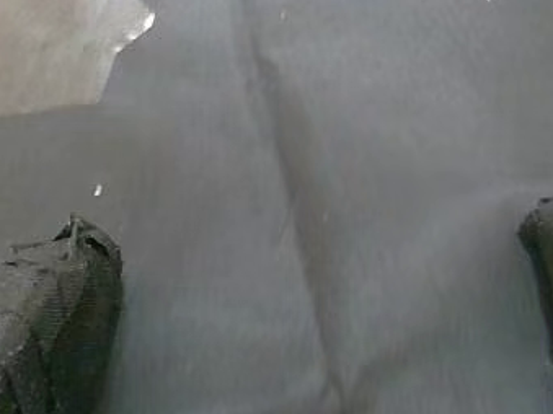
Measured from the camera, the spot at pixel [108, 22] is 16 cm away.
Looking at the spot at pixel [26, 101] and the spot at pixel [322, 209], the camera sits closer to the spot at pixel [322, 209].
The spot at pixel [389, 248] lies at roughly 11 cm from the camera.
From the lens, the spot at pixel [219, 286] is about 11 cm away.
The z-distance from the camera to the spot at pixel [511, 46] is 14 cm.
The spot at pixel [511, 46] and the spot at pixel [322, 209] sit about 6 cm from each other.
